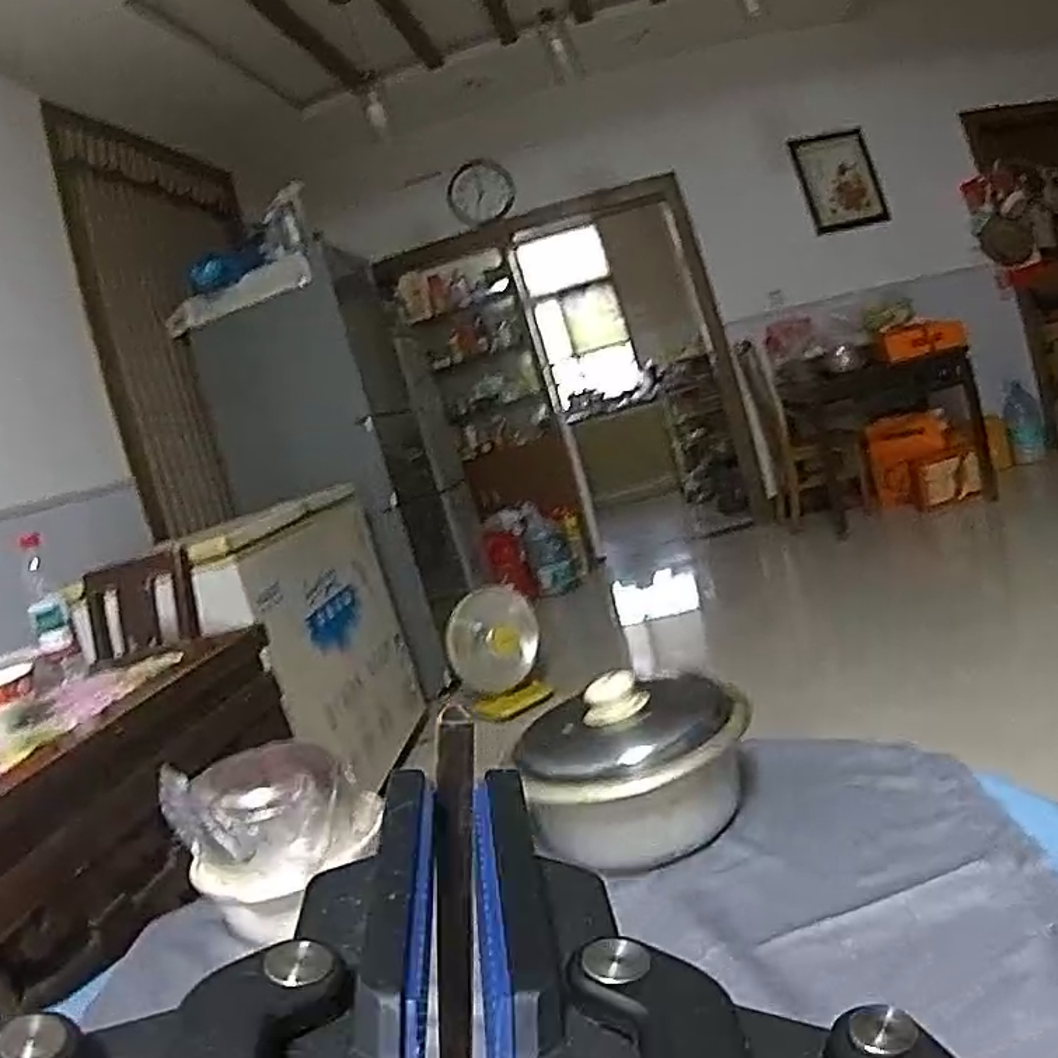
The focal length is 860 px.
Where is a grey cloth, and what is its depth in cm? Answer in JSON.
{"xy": [866, 873], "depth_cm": 55.5}
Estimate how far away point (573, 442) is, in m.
5.200
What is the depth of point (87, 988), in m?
0.694
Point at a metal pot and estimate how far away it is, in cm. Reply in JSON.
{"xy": [634, 765], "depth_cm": 65.1}
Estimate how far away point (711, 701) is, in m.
0.692
